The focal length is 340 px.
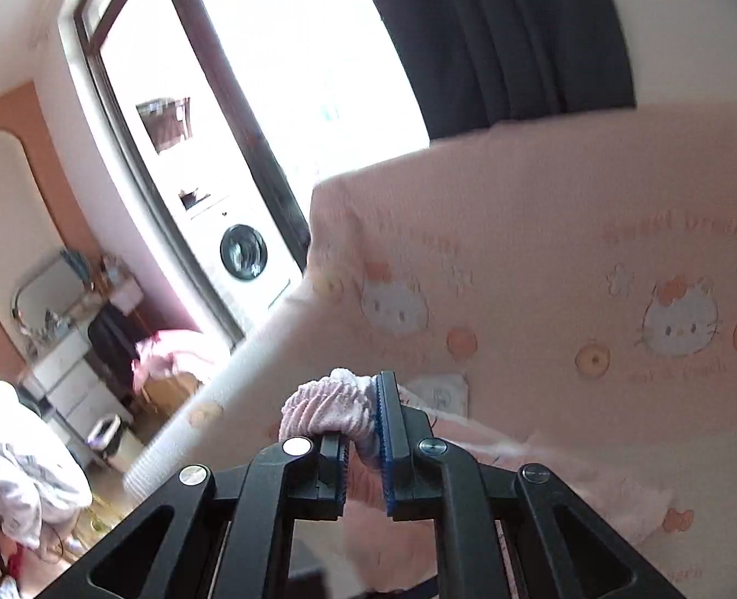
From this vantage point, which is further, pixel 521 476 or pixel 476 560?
pixel 521 476

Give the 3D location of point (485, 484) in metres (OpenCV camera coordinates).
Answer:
(0.028, 0.044, 0.068)

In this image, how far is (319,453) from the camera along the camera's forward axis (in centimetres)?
8.1

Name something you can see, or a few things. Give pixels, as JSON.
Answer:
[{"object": "cat-print bedsheet", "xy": [579, 267]}, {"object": "washing machine", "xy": [245, 252]}, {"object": "dark curtain", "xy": [497, 30]}]

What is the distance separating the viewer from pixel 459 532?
0.051 m

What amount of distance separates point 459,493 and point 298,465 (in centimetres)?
3.8

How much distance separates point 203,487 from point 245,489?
0.034 ft

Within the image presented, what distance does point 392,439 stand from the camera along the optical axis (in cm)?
8.4

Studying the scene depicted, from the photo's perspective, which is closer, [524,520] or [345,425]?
[524,520]

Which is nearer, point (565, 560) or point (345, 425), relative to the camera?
point (565, 560)

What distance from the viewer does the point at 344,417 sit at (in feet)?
0.320

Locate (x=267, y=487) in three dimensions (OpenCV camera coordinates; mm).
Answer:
(-22, 40, 62)

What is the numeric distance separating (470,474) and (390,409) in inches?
1.44

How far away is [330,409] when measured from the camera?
0.100 m

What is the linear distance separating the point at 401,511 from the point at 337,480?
0.017m

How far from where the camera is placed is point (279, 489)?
6.2 cm

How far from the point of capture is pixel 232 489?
64 mm

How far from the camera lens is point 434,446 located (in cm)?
7.8
